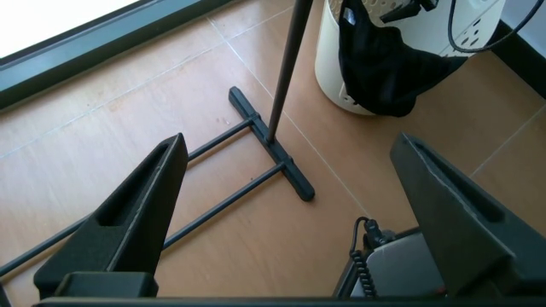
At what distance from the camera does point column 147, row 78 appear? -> About 90.7cm.
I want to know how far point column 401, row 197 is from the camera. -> About 81.0cm.
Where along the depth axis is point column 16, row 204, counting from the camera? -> About 74.8cm.
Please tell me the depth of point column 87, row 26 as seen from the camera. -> About 89.2cm.
